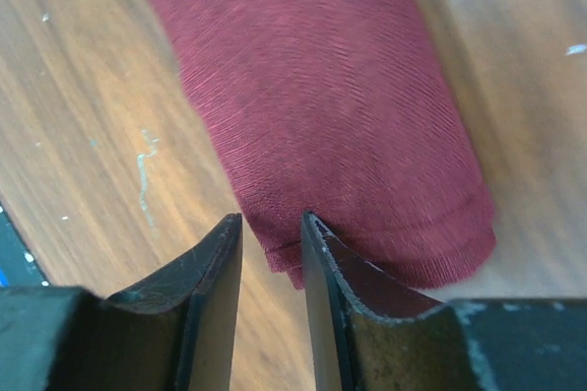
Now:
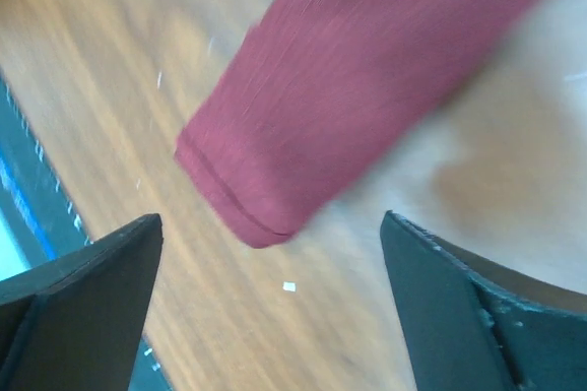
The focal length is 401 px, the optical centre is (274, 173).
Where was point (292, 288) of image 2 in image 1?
hidden
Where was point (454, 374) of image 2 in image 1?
on the gripper
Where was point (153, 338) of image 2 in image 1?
hidden
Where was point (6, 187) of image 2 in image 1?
out of view
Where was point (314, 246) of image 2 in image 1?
hidden
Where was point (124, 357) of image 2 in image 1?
on the gripper
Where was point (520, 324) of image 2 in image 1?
on the gripper
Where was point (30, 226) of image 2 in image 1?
out of view
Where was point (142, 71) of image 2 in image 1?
[25, 3]
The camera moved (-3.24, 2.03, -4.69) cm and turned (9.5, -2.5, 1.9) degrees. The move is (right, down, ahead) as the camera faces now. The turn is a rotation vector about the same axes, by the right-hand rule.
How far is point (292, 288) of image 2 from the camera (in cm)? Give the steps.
Same point in image 1: hidden, so can't triangulate
Depth ≈ 23.9 cm
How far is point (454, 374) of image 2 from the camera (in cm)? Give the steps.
Same point in image 1: it moves with the camera, so can't triangulate
Depth ≈ 9.0 cm
